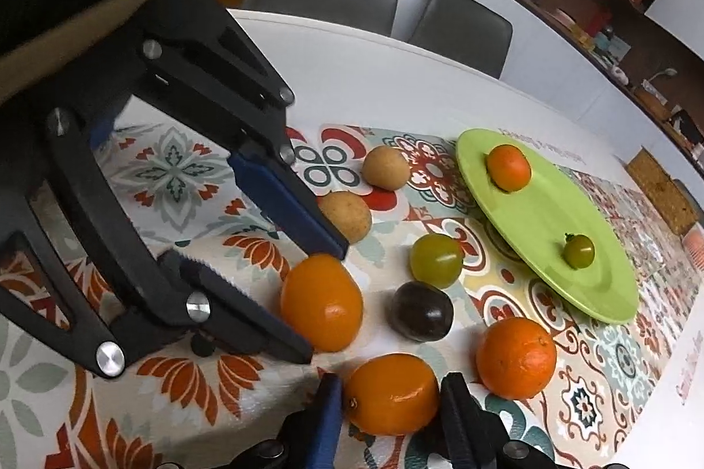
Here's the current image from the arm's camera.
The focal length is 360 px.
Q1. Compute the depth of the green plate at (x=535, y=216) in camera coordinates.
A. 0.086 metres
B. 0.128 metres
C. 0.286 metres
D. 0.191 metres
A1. C. 0.286 metres

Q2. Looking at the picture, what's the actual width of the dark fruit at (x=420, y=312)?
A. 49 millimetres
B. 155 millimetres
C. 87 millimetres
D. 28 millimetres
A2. D. 28 millimetres

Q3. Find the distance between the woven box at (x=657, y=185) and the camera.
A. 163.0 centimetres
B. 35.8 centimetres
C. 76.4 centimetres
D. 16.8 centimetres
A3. C. 76.4 centimetres

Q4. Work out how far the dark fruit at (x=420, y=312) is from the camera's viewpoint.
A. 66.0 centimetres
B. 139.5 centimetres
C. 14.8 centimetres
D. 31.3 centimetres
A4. C. 14.8 centimetres

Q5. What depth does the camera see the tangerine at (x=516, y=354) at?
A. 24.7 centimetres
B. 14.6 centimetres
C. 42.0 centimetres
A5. B. 14.6 centimetres

